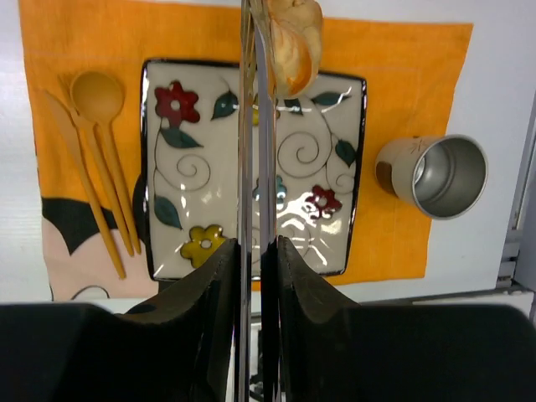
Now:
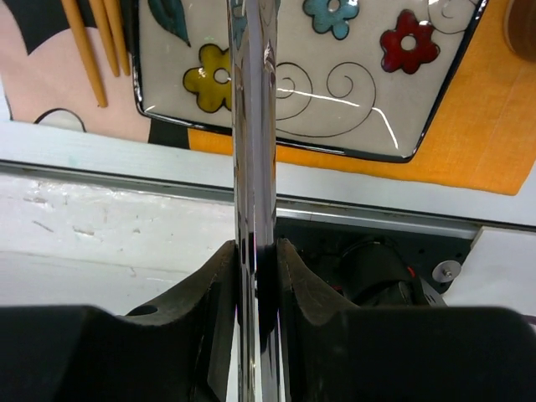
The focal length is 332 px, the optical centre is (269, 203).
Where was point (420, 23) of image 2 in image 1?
[326, 190]
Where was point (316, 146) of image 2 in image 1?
hidden
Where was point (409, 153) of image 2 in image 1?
[342, 266]
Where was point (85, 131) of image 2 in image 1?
[108, 297]
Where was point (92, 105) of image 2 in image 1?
[115, 279]
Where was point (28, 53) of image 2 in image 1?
[70, 254]
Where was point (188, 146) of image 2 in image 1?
hidden
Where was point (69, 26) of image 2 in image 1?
[98, 230]
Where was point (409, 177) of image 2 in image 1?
[347, 282]
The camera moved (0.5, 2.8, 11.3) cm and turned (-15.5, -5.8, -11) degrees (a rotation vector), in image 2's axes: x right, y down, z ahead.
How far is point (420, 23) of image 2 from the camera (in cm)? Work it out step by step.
Match in image 1: (326, 190)
Lens distortion: small
Corrected for the turn = (326, 190) rotated by (15.5, 5.8, 11) degrees = (375, 111)
Disparity in y = 111 − 23 = 88 px
Pixels from centre = 111 − 203 = -92 px
Depth = (focal length × move down − pixels from centre × move ahead) / disparity = (332 × 2.8 − (-92) × 11.3) / 88 = (929.6 − (-1039.6)) / 88 = 1969.2 / 88 = 22.4 cm
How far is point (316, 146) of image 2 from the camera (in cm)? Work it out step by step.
Match in image 1: hidden, so can't triangulate
Estimated depth ≈ 25.2 cm
